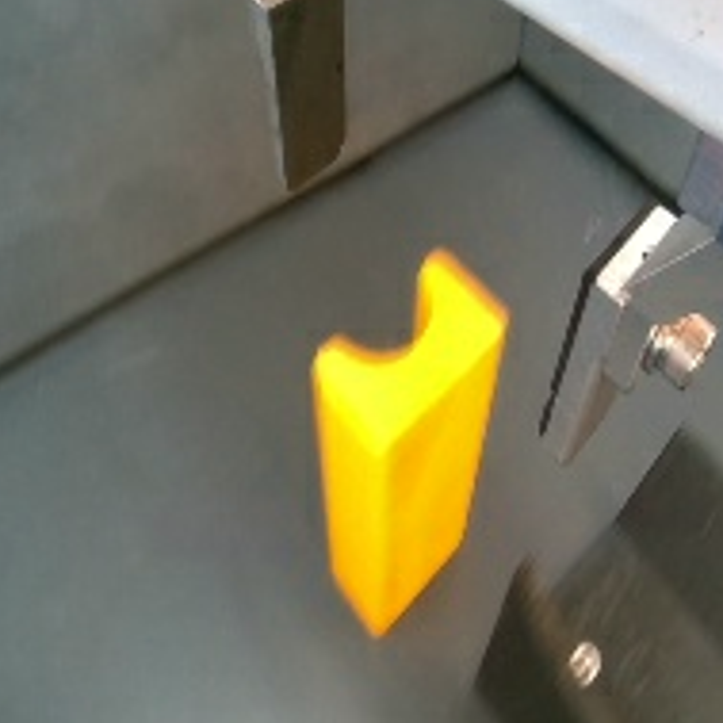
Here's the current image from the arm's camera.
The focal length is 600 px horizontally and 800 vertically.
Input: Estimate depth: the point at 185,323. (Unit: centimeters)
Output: 30
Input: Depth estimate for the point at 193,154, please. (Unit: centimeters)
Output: 31
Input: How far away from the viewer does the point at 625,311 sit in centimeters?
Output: 10
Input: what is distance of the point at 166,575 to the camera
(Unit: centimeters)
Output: 24
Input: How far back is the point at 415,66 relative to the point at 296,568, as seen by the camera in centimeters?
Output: 12
